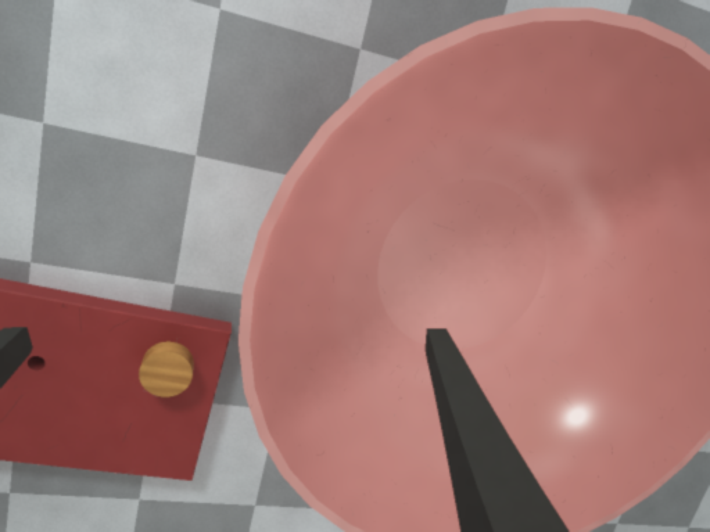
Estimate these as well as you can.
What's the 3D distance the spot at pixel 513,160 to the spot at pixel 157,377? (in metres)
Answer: 0.15 m.
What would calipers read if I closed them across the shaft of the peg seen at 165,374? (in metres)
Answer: 0.02 m.
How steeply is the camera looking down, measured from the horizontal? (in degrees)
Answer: 68 degrees.
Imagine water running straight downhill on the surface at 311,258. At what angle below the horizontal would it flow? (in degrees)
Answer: 45 degrees.
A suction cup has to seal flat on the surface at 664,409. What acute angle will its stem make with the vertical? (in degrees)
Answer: 68 degrees.
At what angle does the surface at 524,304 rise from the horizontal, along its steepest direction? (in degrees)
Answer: 1 degree.
